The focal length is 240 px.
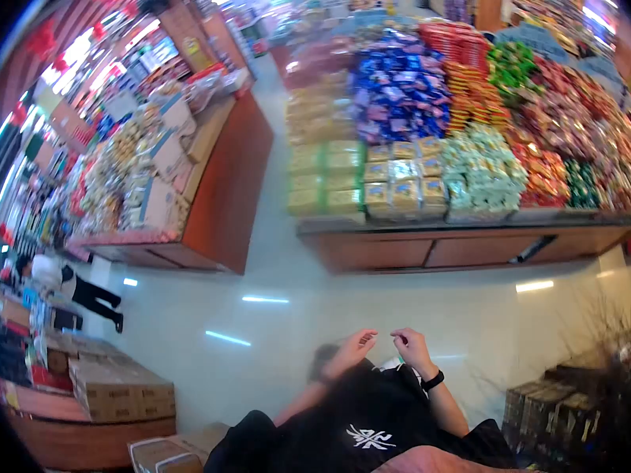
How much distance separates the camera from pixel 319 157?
810 millimetres

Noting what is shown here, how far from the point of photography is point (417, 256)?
120.5 cm

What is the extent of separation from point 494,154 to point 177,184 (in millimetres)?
1518

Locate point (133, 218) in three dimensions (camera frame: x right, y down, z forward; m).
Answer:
(-1.067, -0.103, 1.116)

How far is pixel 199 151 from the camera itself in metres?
1.39

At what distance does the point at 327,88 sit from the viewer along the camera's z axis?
0.80 meters

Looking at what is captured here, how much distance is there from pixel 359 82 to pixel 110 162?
4.847 feet

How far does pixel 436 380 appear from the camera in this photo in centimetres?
43.6

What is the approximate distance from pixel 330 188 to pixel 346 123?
0.857 ft

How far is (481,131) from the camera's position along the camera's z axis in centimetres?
64.5

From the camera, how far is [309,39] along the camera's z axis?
0.85 meters

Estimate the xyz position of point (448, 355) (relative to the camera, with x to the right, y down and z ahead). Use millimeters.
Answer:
(1103, 1007, 1631)

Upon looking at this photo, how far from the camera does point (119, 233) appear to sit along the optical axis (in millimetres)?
1280

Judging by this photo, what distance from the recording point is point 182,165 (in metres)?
1.24

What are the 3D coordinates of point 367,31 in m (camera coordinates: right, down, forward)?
(0.216, -0.920, 0.772)

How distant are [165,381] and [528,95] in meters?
3.31
